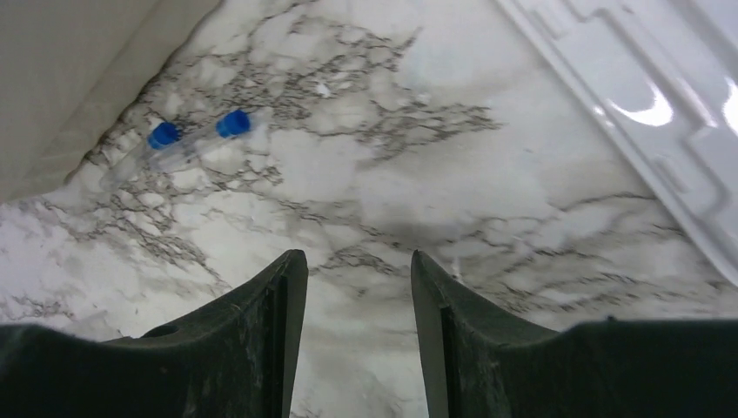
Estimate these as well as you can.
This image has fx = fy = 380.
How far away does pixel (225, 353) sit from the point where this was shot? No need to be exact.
3 in
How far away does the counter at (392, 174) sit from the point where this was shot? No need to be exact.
8 in
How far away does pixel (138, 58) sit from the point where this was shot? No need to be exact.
8 in
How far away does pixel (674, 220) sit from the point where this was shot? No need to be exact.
6 in
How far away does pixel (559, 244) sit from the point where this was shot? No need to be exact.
7 in
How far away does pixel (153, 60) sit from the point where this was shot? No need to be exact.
9 in
